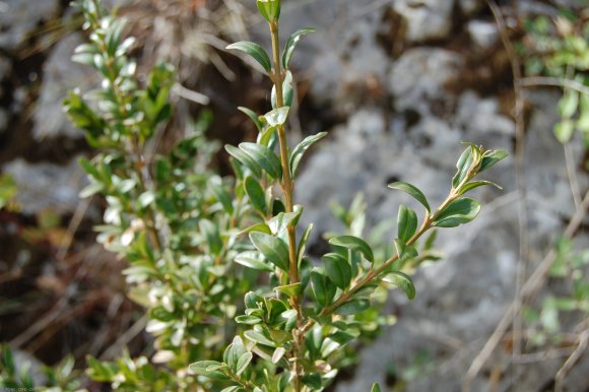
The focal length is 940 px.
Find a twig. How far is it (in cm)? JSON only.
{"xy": [572, 175], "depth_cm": 62.9}
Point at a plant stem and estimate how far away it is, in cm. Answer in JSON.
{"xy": [385, 265], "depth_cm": 34.2}
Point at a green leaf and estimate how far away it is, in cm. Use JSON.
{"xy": [457, 212], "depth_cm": 33.3}
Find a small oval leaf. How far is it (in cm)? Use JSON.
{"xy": [353, 245], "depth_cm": 34.0}
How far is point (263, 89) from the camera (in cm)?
65.6
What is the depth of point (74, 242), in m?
0.663
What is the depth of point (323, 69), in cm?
66.0
